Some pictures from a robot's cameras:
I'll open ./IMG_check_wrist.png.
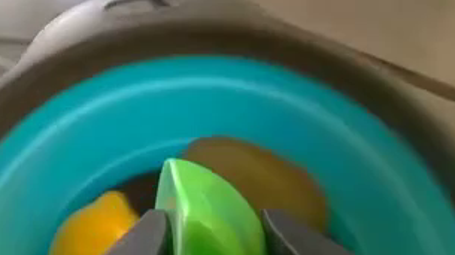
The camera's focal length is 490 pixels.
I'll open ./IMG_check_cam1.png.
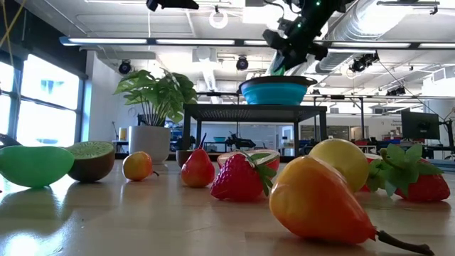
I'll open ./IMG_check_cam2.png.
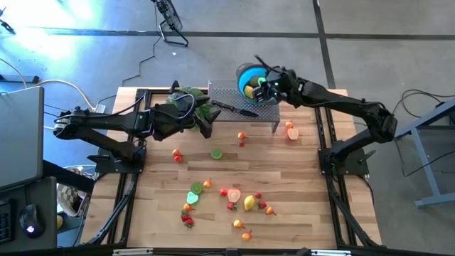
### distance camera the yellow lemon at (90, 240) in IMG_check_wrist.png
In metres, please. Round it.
0.18

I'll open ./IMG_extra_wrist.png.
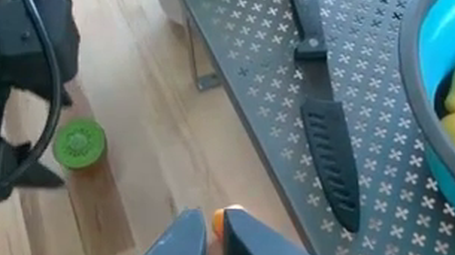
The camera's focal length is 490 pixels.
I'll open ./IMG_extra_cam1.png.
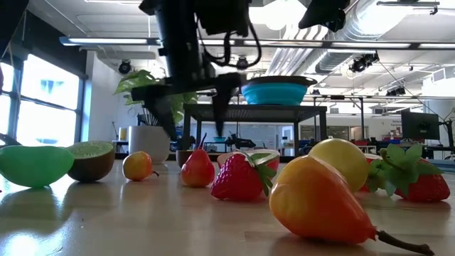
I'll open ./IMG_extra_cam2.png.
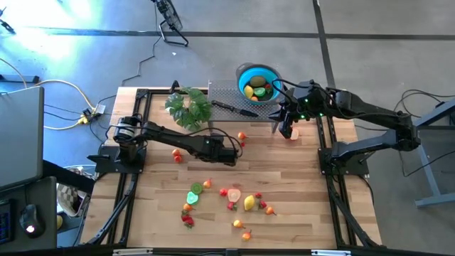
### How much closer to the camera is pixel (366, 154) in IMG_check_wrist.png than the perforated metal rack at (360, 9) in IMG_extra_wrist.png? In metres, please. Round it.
0.14

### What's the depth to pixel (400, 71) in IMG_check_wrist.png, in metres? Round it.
1.77

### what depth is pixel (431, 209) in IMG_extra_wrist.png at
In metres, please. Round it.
0.27

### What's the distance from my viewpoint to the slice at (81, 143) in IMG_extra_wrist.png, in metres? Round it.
0.41

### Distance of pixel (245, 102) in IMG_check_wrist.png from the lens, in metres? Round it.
0.22

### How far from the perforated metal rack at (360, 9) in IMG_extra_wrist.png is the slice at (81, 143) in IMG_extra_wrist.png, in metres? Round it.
0.25

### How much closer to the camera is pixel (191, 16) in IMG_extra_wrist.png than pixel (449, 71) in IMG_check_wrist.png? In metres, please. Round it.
1.45

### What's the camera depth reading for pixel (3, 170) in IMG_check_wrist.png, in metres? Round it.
0.18

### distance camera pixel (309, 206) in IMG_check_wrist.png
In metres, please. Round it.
0.20

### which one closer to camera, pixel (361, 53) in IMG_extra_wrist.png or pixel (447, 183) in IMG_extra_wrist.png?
pixel (447, 183) in IMG_extra_wrist.png

